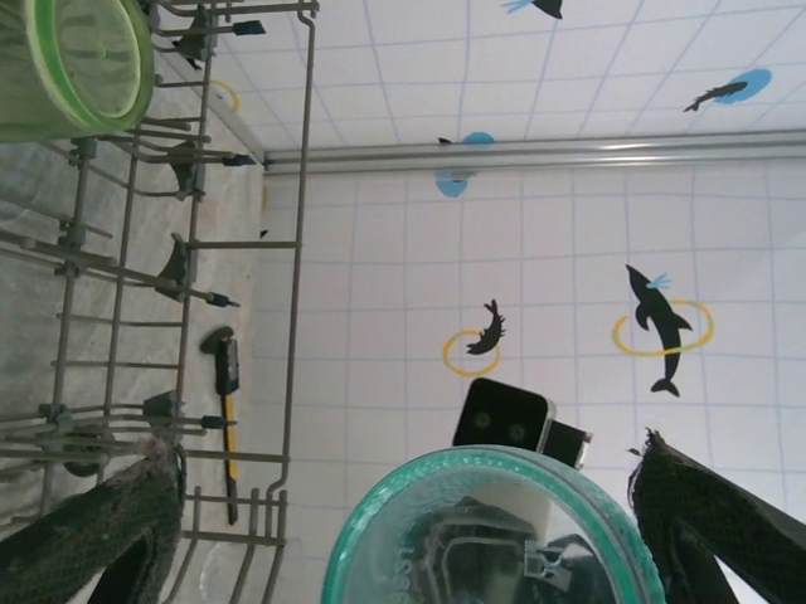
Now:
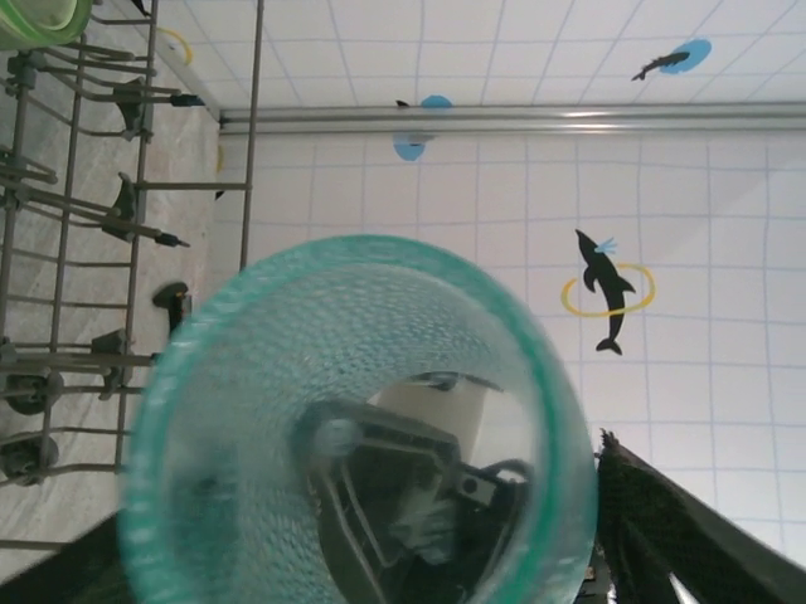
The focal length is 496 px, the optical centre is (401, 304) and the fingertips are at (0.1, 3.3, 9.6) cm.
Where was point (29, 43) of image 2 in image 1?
[91, 131]
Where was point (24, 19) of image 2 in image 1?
[88, 110]
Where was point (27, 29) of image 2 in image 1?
[90, 119]
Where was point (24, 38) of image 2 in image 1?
[87, 127]
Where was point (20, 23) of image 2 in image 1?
[84, 113]
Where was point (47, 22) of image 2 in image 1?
[109, 110]
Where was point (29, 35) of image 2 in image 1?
[92, 125]
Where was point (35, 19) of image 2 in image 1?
[99, 108]
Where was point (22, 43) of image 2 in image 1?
[84, 132]
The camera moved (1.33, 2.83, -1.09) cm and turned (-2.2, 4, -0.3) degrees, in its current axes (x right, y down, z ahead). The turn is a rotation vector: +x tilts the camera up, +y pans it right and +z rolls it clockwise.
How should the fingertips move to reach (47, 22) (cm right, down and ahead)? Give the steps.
In image 1: (109, 110)
Lens distortion: small
With the camera's turn undone = (109, 110) rotated by (2.2, -4, 0.3) degrees = (56, 76)
Disparity in y = 76 - 22 = 54 px
Pixels from centre = 76 - 304 = -228 px
Depth = (focal length * move down - pixels from centre * move ahead) / disparity = (496 * 2.83 - (-228) * (-1.09)) / 54 = (1403.68 - 248.52) / 54 = 1155.16 / 54 = 21.4 cm
Right of the camera: about -15.5 cm
Down from the camera: about -12.4 cm
Offset = (right, down, depth) - fingertips = (-15.5, -12.4, 21.4) - (0.1, 3.3, 9.6) = (-15.6, -15.7, 11.8) cm
Between the fingers? no
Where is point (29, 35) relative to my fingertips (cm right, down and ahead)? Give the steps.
In image 1: (92, 125)
Lens distortion: small
With the camera's turn undone = (92, 125) rotated by (2.2, -4, 0.3) degrees = (37, 92)
Disparity in y = 92 - 35 = 57 px
Pixels from centre = 92 - 304 = -212 px
Depth = (focal length * move down - pixels from centre * move ahead) / disparity = (496 * 2.83 - (-212) * (-1.09)) / 57 = (1403.68 - 231.08) / 57 = 1172.6 / 57 = 20.6 cm
Right of the camera: about -15.7 cm
Down from the camera: about -11.4 cm
Offset = (right, down, depth) - fingertips = (-15.7, -11.4, 20.6) - (0.1, 3.3, 9.6) = (-15.8, -14.7, 11.0) cm
Between the fingers? no
